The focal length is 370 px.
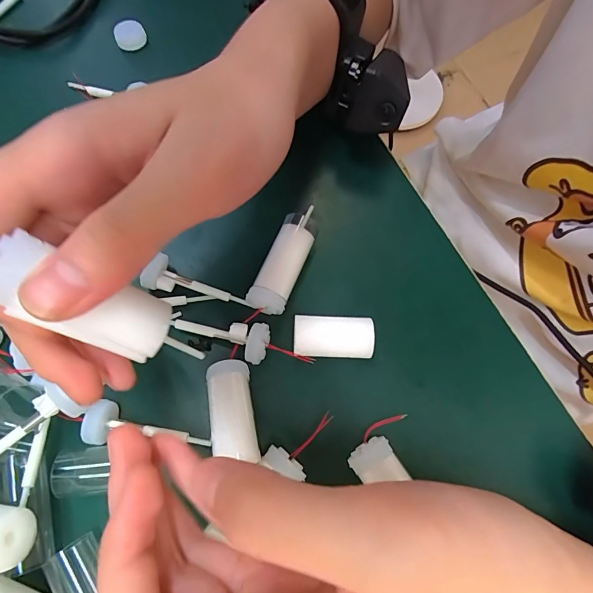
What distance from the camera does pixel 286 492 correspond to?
85 mm

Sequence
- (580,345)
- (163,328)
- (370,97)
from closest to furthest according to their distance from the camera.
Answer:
(163,328) < (370,97) < (580,345)

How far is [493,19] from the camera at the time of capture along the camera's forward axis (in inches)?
10.30

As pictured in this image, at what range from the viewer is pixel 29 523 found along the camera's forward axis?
139mm

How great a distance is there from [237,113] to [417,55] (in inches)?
8.90

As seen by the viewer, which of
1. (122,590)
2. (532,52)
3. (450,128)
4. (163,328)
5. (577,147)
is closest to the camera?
(122,590)

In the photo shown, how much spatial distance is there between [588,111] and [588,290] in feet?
0.427

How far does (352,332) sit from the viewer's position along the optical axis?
19.0 centimetres

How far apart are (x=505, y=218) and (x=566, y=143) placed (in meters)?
0.102

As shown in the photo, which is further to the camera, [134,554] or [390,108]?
[390,108]

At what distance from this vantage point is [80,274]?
9.1 centimetres

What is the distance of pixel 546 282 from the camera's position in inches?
12.11

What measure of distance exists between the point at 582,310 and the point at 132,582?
0.332 meters

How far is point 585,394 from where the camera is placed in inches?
11.78

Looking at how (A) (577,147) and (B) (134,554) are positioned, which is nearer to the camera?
(B) (134,554)

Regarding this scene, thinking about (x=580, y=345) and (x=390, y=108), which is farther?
(x=580, y=345)

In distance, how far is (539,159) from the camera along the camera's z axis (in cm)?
26.4

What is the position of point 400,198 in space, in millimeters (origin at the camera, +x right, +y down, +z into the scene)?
(67, -63, 249)

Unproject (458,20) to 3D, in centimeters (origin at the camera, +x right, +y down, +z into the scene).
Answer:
(10.2, -17.5, 24.9)

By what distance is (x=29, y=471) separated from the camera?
156 mm

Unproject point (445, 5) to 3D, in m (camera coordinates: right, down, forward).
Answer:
(0.088, -0.174, 0.234)

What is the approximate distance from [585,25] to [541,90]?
0.127ft

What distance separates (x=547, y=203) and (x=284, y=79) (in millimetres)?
251
